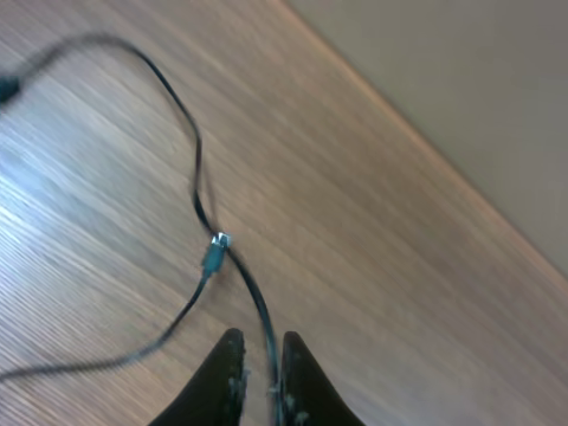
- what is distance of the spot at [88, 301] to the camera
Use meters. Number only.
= 0.234
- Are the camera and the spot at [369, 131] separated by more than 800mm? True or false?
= False.
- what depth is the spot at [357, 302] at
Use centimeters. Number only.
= 30.6
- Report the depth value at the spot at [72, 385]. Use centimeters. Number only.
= 22.2
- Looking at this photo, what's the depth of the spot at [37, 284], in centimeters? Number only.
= 22.5
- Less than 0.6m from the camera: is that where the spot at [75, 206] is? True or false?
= True.
